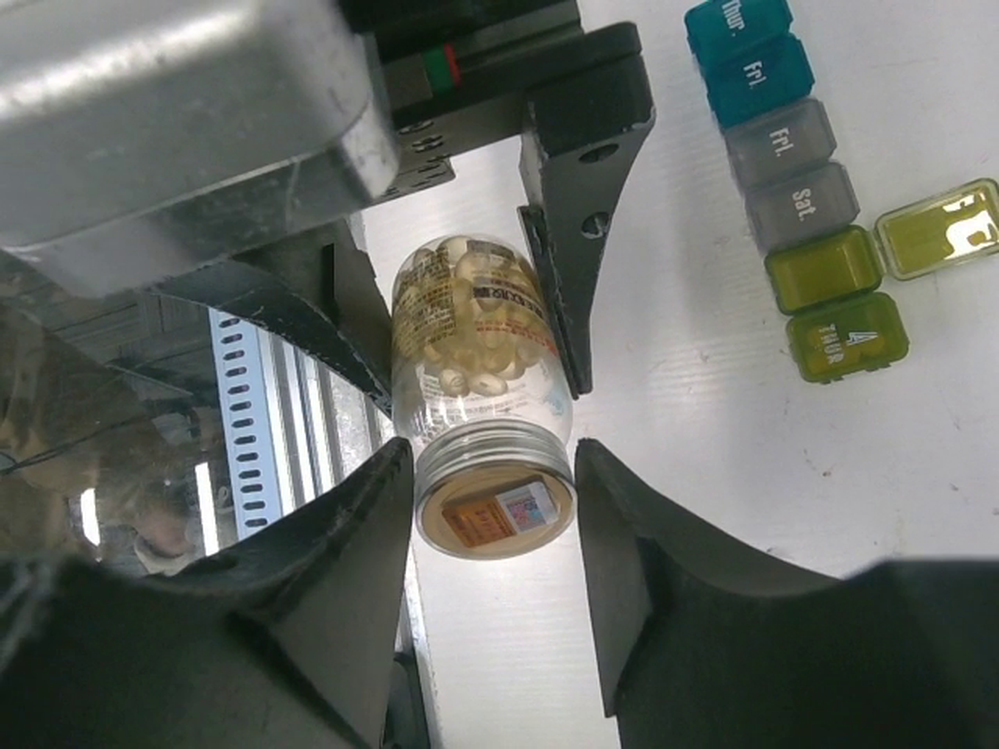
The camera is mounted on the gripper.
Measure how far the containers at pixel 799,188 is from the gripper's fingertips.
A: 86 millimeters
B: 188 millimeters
B
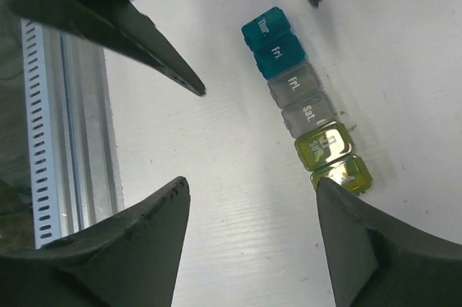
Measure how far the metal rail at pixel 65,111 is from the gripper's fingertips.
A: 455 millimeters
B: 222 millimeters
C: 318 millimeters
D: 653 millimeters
C
